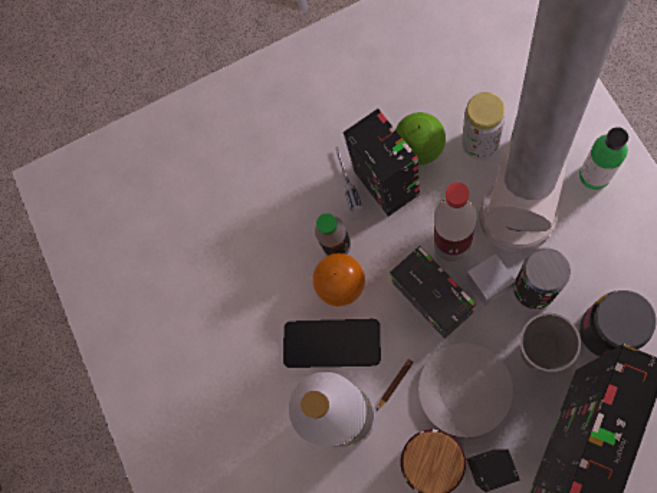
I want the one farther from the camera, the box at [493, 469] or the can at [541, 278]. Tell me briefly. The more distant is the can.
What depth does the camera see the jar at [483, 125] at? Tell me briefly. The jar at [483, 125] sits about 103.3 centimeters away.
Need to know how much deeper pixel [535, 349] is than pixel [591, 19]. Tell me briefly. Looks like 49.6 centimeters.
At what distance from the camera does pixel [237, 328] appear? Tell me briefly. 112.8 centimeters.
